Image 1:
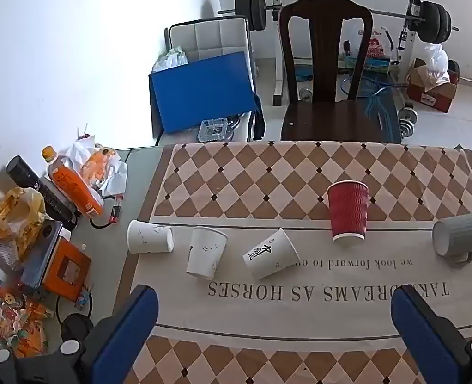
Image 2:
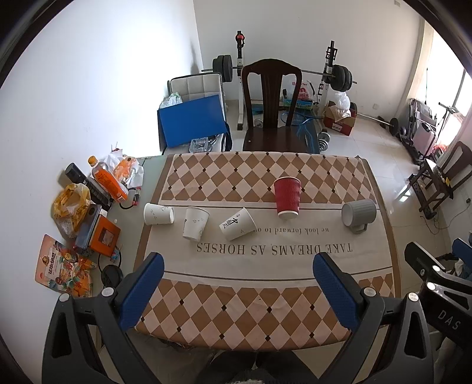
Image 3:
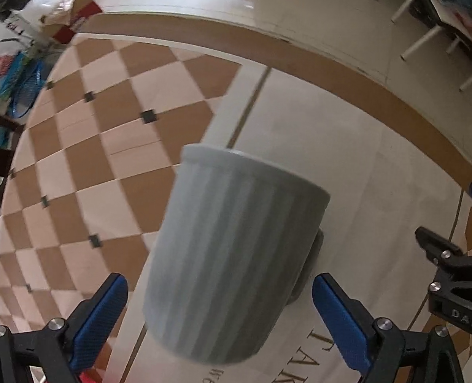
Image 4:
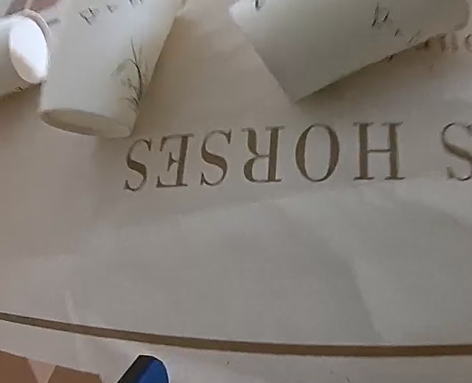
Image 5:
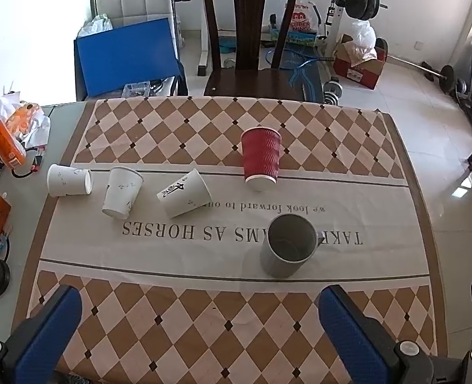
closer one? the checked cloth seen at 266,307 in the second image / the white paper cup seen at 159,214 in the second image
the checked cloth
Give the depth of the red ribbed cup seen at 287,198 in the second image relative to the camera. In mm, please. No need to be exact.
523 mm
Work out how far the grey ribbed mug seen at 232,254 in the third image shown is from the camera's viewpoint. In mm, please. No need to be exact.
99 mm
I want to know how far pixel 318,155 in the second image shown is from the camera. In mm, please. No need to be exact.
701 mm
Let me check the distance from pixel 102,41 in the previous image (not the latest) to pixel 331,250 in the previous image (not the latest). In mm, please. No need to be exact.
149 mm
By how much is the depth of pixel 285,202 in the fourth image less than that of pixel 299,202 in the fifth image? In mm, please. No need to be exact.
422 mm
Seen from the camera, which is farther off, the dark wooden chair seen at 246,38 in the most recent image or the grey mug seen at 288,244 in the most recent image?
the dark wooden chair
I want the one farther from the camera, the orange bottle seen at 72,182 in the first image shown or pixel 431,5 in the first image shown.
pixel 431,5 in the first image shown
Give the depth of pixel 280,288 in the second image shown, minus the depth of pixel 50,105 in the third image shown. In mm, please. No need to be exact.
241 mm
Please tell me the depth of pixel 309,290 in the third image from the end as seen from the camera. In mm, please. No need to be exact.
169 mm
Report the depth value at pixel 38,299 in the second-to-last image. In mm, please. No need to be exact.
218 mm
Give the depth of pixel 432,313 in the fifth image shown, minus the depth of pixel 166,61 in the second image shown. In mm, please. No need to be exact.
-530 mm
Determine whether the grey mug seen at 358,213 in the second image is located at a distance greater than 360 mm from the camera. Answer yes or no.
yes
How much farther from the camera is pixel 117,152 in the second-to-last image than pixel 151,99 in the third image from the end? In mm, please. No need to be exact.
32 mm
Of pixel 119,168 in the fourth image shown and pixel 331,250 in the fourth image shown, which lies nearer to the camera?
pixel 331,250 in the fourth image shown
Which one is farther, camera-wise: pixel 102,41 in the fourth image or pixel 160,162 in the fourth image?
pixel 160,162 in the fourth image
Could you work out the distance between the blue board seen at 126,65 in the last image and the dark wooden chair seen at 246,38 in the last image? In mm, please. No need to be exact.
588 mm
